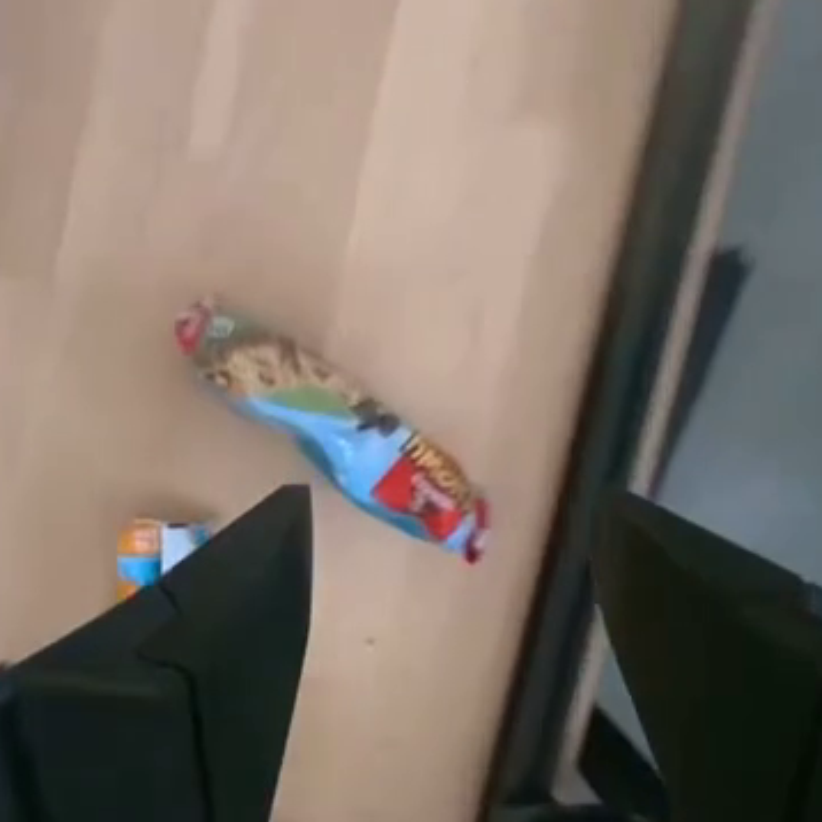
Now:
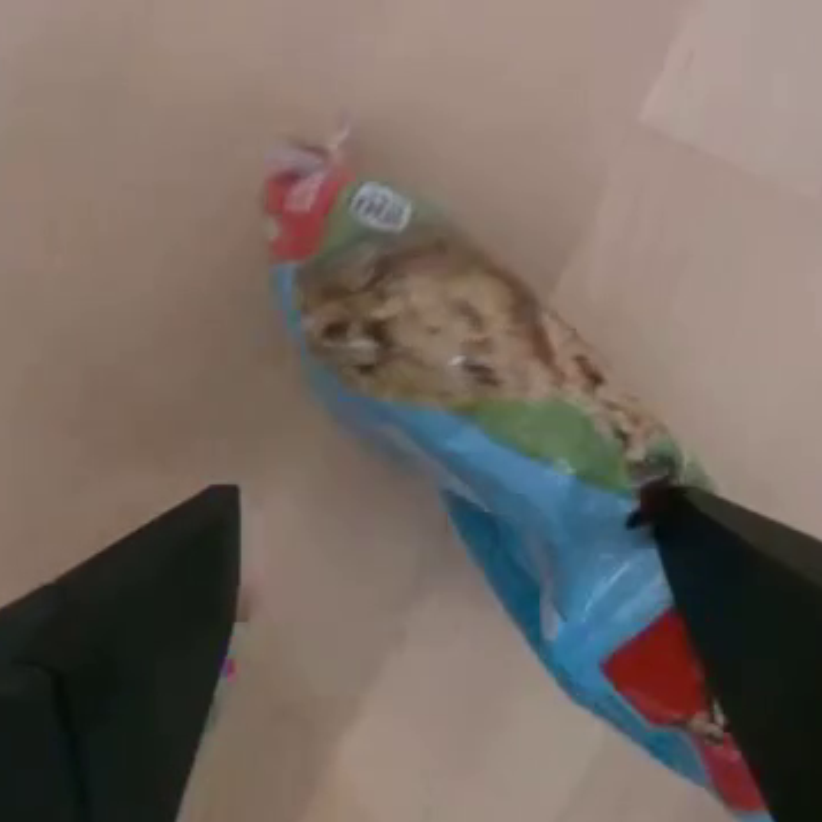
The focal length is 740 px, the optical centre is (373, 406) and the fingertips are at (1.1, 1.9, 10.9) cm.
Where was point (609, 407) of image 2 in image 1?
[335, 385]
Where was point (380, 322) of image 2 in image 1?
[227, 371]
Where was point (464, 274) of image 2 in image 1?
[257, 346]
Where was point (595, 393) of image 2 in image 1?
[326, 381]
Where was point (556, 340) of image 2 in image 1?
[304, 363]
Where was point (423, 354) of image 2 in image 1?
[246, 380]
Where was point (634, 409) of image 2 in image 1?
[345, 385]
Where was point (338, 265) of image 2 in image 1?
[208, 353]
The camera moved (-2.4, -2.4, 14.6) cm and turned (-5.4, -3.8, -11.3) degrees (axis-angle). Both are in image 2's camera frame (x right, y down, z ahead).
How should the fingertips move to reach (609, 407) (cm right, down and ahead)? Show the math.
In image 1: (335, 385)
Lens distortion: small
With the camera's turn undone = (335, 385) rotated by (5.4, 3.8, 11.3) degrees = (396, 313)
Shift in x = 396 - 609 = -213 px
Pixels from centre = 396 - 373 = 23 px
Depth = (focal length · move right - pixels from centre · move ahead) / shift = (740 · (-2.4) - 23 · 14.6) / (-213) = (-1776 - 335.8) / (-213) = -2111.8 / (-213) = 9.9 cm
Right of the camera = (x - centre x) · depth / focal length = (609 - 373) · 9.9 / 740 = 3.2 cm
Down from the camera = (y - centre y) · depth / focal length = (407 - 406) · 9.9 / 740 = 0.0 cm
Offset = (right, down, depth) - fingertips = (3.2, 0.0, 9.9) - (1.1, 1.9, 10.9) = (2.1, -1.9, -1.0) cm
Between the fingers? no
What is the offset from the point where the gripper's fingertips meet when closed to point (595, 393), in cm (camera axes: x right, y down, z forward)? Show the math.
In image 1: (326, 381)
Lens distortion: small
With the camera's turn undone = (326, 381) rotated by (5.4, 3.8, 11.3) degrees = (387, 307)
Shift in x = 387 - 595 = -208 px
Pixels from centre = 387 - 373 = 14 px
Depth = (focal length · move right - pixels from centre · move ahead) / shift = (740 · (-2.4) - 14 · 14.6) / (-208) = (-1776 - 204.4) / (-208) = -1980.4 / (-208) = 9.5 cm
Right of the camera = (x - centre x) · depth / focal length = (595 - 373) · 9.5 / 740 = 2.9 cm
Down from the camera = (y - centre y) · depth / focal length = (393 - 406) · 9.5 / 740 = -0.2 cm
Offset = (right, down, depth) - fingertips = (2.9, -0.2, 9.5) - (1.1, 1.9, 10.9) = (1.8, -2.1, -1.4) cm
Between the fingers? no
